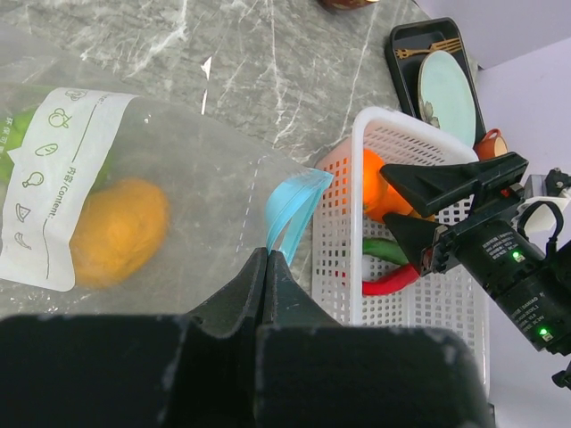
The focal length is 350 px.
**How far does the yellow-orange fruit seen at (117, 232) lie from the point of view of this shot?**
about 256 millimeters

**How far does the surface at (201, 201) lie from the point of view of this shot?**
about 342 millimeters

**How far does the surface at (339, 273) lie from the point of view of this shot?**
about 344 millimeters

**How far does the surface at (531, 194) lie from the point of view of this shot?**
about 357 millimeters

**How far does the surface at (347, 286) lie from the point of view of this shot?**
about 322 millimeters

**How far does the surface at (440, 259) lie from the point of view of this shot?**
about 344 millimeters

